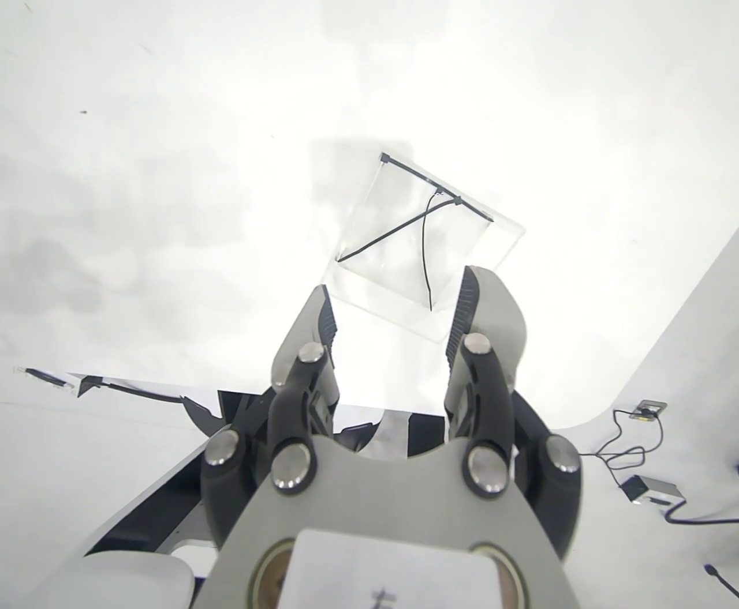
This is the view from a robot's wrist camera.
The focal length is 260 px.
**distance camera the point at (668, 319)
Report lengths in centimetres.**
The camera is 22.0 centimetres from the point at (668, 319).

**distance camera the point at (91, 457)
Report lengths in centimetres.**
The camera is 135.5 centimetres from the point at (91, 457).

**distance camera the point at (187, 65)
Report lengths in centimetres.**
The camera is 15.0 centimetres from the point at (187, 65).

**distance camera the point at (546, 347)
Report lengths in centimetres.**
The camera is 23.5 centimetres from the point at (546, 347).

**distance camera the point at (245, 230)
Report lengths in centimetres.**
The camera is 19.3 centimetres from the point at (245, 230).

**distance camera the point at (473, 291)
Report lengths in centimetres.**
The camera is 10.2 centimetres from the point at (473, 291).

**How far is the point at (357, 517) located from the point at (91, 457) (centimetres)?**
I get 223.1 centimetres.

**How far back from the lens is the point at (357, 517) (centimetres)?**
About 5.1 centimetres from the camera.

